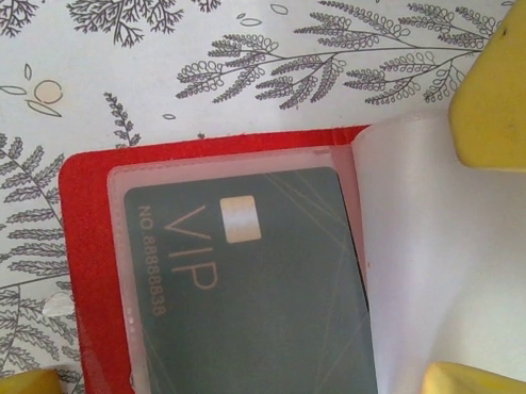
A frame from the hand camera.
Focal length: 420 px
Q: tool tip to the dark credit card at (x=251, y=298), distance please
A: 20 millimeters
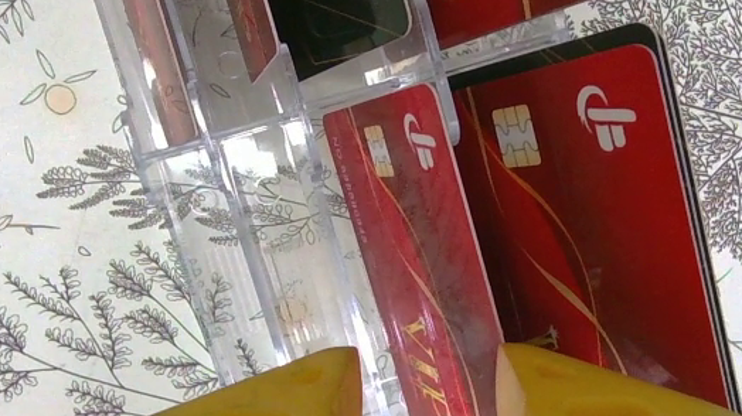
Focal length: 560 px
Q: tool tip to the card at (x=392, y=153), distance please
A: 39 millimeters
